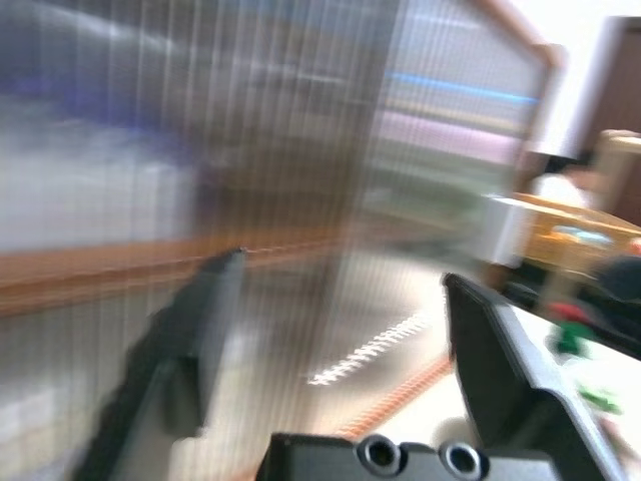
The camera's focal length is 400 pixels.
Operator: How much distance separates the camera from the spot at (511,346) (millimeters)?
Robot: The distance from the camera to the spot at (511,346) is 83 millimeters.
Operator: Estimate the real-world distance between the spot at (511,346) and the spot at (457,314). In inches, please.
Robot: Straight-line distance, the spot at (511,346) to the spot at (457,314): 1.0 inches.
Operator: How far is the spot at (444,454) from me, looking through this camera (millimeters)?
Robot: The estimated depth of the spot at (444,454) from the camera is 63 millimeters.
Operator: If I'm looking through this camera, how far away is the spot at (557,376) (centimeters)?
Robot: The z-distance from the camera to the spot at (557,376) is 7.9 centimeters.
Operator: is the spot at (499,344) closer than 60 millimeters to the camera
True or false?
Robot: False.
